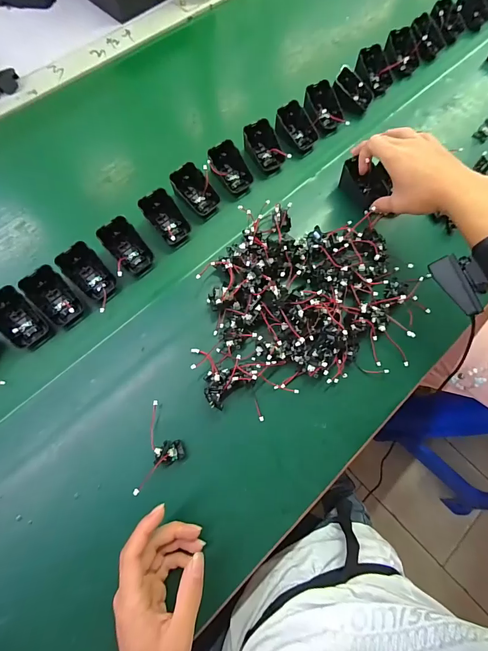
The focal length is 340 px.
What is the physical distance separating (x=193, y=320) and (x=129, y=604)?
283mm

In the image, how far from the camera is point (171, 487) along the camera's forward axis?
14.77 inches

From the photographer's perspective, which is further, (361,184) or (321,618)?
(361,184)

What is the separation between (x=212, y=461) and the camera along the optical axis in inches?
15.35

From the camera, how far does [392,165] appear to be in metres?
0.397

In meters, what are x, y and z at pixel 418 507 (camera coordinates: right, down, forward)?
(0.553, 0.577, 1.086)

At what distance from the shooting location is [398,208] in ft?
1.373

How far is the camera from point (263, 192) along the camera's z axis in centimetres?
50.8

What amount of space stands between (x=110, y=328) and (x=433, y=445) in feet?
3.863

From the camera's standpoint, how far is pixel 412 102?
57.6cm

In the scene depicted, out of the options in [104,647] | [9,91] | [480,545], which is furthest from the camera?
[480,545]

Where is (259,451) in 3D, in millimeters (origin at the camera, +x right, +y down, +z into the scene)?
(17, 145, 395)

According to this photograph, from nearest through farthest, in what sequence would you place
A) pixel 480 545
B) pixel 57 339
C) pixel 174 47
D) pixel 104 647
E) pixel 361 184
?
pixel 104 647 < pixel 57 339 < pixel 361 184 < pixel 174 47 < pixel 480 545

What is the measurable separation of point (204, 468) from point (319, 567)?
0.195 meters

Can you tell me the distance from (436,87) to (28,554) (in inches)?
34.63

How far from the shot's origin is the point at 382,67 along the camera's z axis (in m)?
0.574

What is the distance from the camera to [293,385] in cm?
41.3

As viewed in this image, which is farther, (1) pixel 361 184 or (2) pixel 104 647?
(1) pixel 361 184

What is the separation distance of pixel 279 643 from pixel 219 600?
75 mm

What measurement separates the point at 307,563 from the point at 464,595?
88.2 centimetres

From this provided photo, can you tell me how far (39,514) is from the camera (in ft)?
1.191

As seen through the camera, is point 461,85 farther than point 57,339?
Yes

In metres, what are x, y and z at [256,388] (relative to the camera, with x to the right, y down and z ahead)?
(0.015, 0.075, 0.408)
